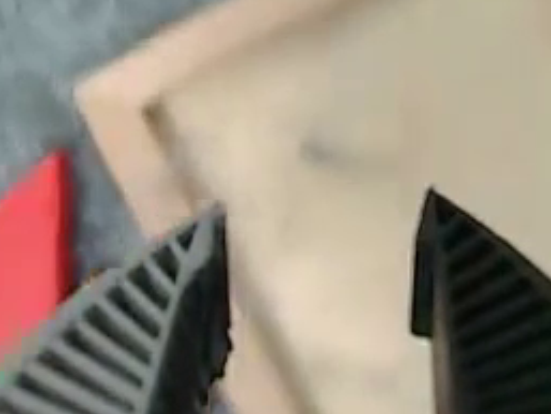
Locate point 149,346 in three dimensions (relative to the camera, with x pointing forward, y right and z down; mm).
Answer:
(105, -13, 15)

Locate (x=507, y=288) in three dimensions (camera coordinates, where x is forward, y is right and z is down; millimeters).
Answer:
(113, 27, 9)

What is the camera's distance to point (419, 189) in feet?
0.557

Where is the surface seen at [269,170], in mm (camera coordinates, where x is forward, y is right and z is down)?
(174, -1, -7)

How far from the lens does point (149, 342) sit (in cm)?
10.6

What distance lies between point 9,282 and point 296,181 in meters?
0.055

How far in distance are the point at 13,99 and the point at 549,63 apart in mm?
97

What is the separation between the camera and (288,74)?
6.79 inches

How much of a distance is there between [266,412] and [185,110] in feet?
0.183

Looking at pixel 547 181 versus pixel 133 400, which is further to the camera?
pixel 547 181

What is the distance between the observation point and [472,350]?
104mm

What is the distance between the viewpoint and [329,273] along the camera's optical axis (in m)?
0.174

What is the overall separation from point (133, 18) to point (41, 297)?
0.053 metres

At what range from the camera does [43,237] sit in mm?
178

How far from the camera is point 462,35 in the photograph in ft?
0.550

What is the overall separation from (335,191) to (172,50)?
0.128 ft

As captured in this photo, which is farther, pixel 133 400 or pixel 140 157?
pixel 140 157

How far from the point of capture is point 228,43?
0.569 ft

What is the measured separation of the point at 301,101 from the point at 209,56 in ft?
0.061

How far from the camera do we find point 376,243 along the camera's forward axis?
0.565 ft
